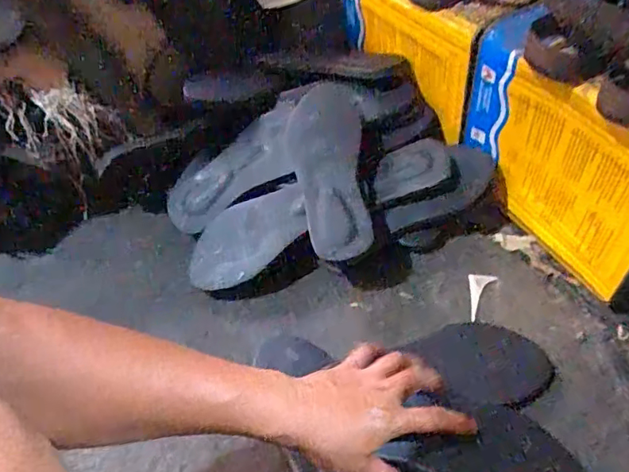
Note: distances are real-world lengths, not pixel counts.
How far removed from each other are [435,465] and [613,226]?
12.02 inches

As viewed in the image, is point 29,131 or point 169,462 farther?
point 29,131

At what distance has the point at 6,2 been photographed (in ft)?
2.322

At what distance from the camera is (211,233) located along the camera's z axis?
0.687 m

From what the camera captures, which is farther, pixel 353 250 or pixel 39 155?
pixel 39 155

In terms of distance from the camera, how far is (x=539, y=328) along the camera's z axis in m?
0.601

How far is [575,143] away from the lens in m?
0.549

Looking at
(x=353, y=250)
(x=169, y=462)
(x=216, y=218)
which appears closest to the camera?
(x=169, y=462)

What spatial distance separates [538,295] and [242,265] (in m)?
0.349

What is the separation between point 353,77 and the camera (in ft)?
2.318

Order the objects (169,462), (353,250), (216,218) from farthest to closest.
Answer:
1. (216,218)
2. (353,250)
3. (169,462)

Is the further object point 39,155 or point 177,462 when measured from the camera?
point 39,155

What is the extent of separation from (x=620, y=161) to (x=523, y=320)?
0.652ft

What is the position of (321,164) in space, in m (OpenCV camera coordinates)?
(0.008, -0.087, 0.663)

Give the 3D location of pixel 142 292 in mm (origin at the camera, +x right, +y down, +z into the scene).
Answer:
(-216, 71, 682)

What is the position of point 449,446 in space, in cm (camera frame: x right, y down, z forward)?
(12.0, 18.7, 48.2)

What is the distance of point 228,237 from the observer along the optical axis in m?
0.679

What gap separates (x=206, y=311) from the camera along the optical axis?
659 mm

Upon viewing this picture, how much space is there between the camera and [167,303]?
0.670 meters

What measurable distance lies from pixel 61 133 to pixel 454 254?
0.521 m

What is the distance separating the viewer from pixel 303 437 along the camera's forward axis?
0.418 m

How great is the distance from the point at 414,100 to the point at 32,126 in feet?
1.586

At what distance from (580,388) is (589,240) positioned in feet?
0.528
